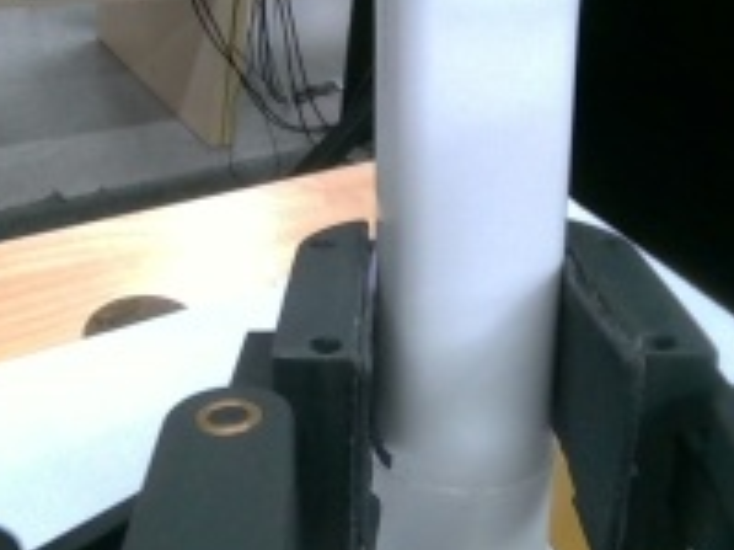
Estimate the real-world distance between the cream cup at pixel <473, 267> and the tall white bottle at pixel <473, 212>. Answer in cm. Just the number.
0.6
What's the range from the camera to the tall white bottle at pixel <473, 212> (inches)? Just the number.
3.4
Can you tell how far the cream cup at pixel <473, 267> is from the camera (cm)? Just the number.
8.9
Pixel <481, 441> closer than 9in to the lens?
Yes
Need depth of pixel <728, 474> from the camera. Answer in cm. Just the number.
6.7
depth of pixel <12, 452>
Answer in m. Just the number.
0.265
